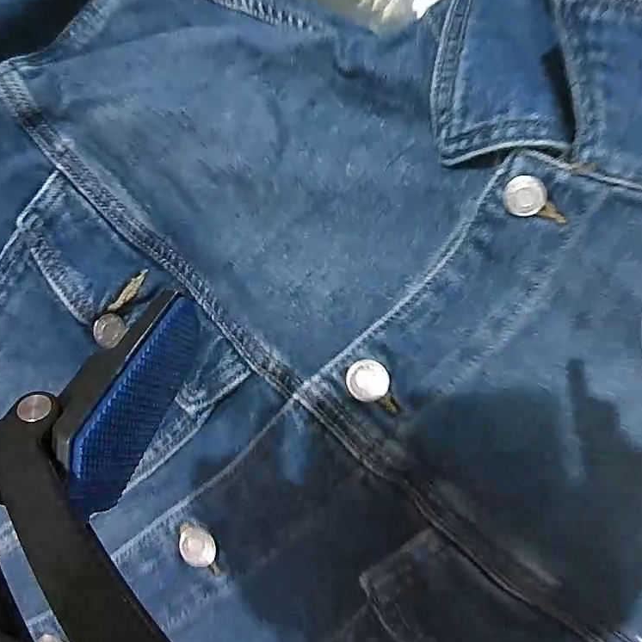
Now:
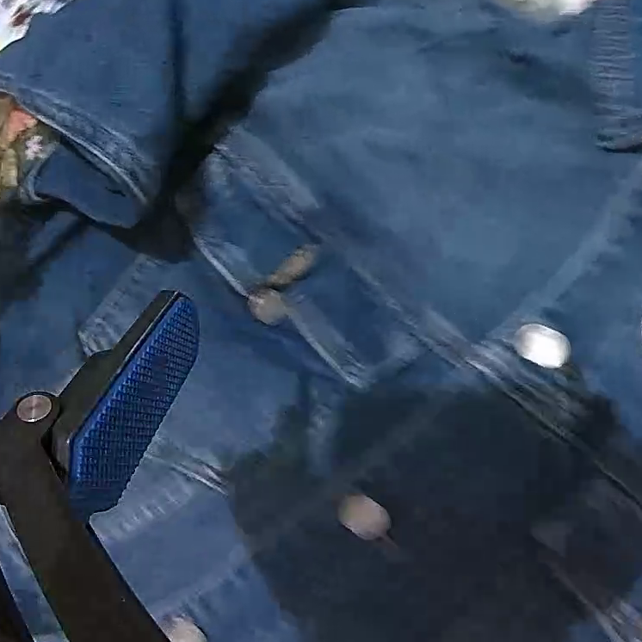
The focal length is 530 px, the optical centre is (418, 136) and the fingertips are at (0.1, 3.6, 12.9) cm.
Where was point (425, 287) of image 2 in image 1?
[258, 315]
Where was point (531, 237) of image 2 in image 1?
[366, 263]
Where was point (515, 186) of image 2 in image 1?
[348, 209]
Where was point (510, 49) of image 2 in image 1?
[340, 62]
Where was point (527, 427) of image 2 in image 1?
[349, 466]
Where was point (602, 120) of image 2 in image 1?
[440, 136]
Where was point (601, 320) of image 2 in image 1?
[438, 357]
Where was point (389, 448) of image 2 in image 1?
[220, 479]
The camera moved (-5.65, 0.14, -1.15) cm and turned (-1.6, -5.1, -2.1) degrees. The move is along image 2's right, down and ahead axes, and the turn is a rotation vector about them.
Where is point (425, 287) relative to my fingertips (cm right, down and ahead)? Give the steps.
Match in image 1: (258, 315)
Lens distortion: too large to triangulate
Depth by eye ~ 22.8 cm
Right of the camera ~ 0.3 cm
Down from the camera ~ 6.7 cm
Offset = (right, down, depth) - fingertips = (0.3, 6.7, 22.8) - (0.1, 3.6, 12.9) = (0.2, 3.1, 9.9) cm
Between the fingers? no
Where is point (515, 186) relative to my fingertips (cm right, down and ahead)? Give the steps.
Match in image 1: (348, 209)
Lens distortion: small
Without the rotation = (348, 209) rotated by (1.6, 5.1, 2.1) degrees = (393, 192)
Disparity in x = 393 - 515 = -122 px
Pixels from centre = 393 - 418 = -25 px
Depth = (focal length * move right - pixels from centre * move ahead) / disparity = (530 * (-5.65) - (-25) * (-1.15)) / (-122) = (-2994.5 - 28.75) / (-122) = -3023.25 / (-122) = 24.8 cm
Right of the camera = (x - centre x) * depth / focal length = (515 - 418) * 24.8 / 530 = 4.5 cm
Down from the camera = (y - centre y) * depth / focal length = (186 - 136) * 24.8 / 530 = 2.3 cm
Offset = (right, down, depth) - fingertips = (4.5, 2.3, 24.8) - (0.1, 3.6, 12.9) = (4.4, -1.3, 11.9) cm
Between the fingers? no
